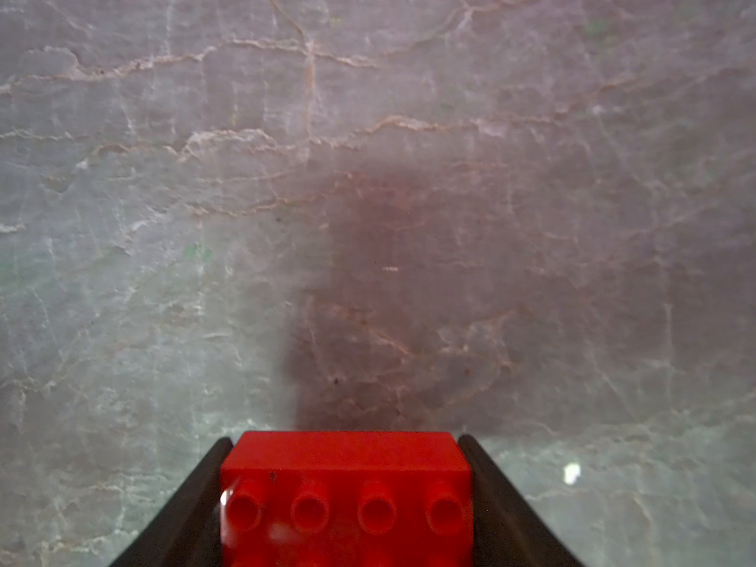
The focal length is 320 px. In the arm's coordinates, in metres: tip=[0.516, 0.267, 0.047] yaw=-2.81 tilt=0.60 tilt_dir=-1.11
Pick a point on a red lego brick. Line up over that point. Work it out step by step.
Red lego brick: at (346, 491)
Going straight down, the gripper lands at: (348, 458)
Gap right in the picture ≈ 0.001 m
Gap up in the picture ≈ 0.002 m
Picture right, in the arm's axes = (cos(yaw), sin(yaw)) = (cos(-2.81), sin(-2.81)) = (-0.946, -0.326)
Picture up, in the arm's axes = (-sin(yaw), cos(yaw)) = (0.326, -0.946)
Move = gap right × picture right + gap up × picture up = 0.001 × (-0.946, -0.326) + 0.002 × (0.326, -0.946) = (0.000, -0.002) m
Target = tip + move = (0.516, 0.267) + (0.000, -0.002) = (0.516, 0.265) m
Distance to move = √(0.000² + (-0.002)²) = 0.002 m
Lined up before moving (within 0.02 m)? 0.002 < 0.02, so yes
